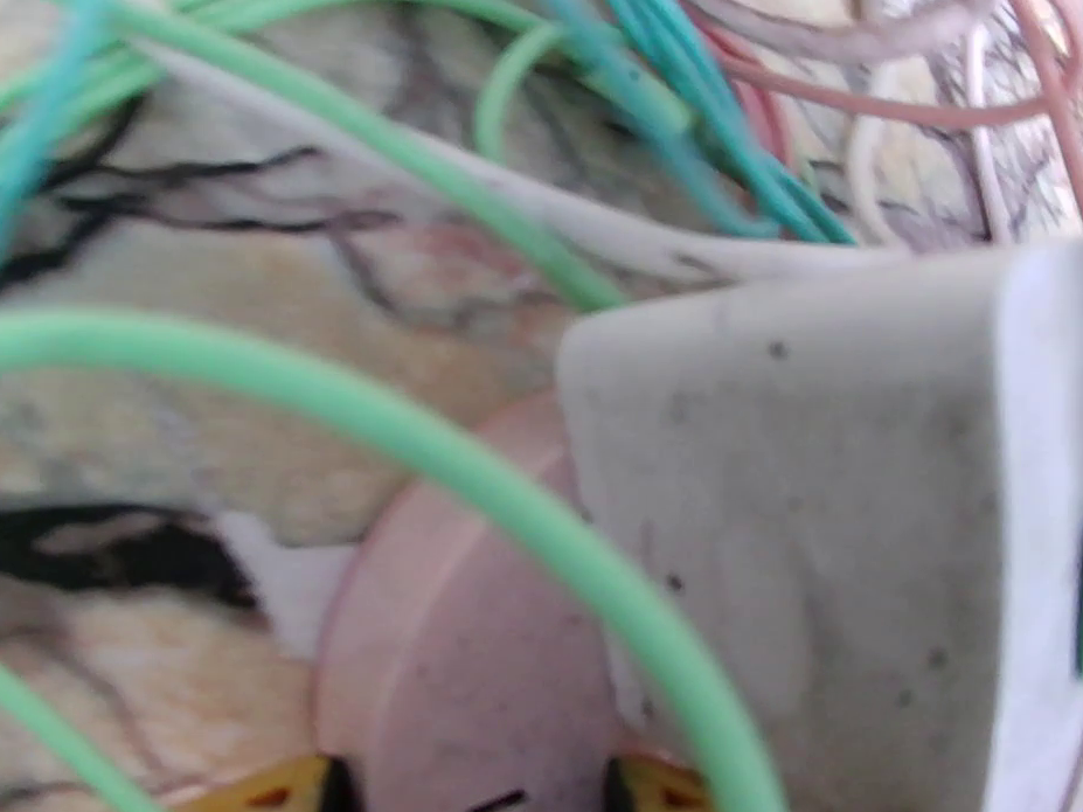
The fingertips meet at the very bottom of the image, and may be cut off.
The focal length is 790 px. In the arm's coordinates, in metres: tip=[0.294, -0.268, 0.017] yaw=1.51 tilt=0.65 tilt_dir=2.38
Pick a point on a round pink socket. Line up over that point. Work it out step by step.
Round pink socket: pixel (451, 695)
Spot straight below the gripper: (437, 767)
Error right in the image ≈ -0.001 m
Error up in the image ≈ 0.013 m
Image right, in the arm's axes = (cos(yaw), sin(yaw)) = (cos(1.51), sin(1.51)) = (0.061, 0.998)
Image up, in the arm's axes = (-sin(yaw), cos(yaw)) = (-0.998, 0.061)
Move = error right * image right + error up * image up = -0.001 * (0.061, 0.998) + 0.013 * (-0.998, 0.061) = (-0.013, 0.000) m
Target = tip + move = (0.294, -0.268) + (-0.013, 0.000) = (0.281, -0.268) m
Length of the move = sqrt((-0.013)^2 + 0.000^2) = 0.013 m
Lined up before the move (within 0.02 m)? 0.013 < 0.02, so yes
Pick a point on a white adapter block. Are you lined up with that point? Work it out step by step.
White adapter block: pixel (848, 556)
Spot straight below the gripper: (437, 767)
Error right in the image ≈ 0.008 m
Error up in the image ≈ 0.035 m
Image right, in the arm's axes = (cos(yaw), sin(yaw)) = (cos(1.51), sin(1.51)) = (0.061, 0.998)
Image up, in the arm's axes = (-sin(yaw), cos(yaw)) = (-0.998, 0.061)
Move = error right * image right + error up * image up = 0.008 * (0.061, 0.998) + 0.035 * (-0.998, 0.061) = (-0.034, 0.010) m
Target = tip + move = (0.294, -0.268) + (-0.034, 0.010) = (0.260, -0.258) m
Length of the move = sqrt((-0.034)^2 + 0.010^2) = 0.035 m
Lined up (within 0.02 m)? 0.035 >= 0.02, so no
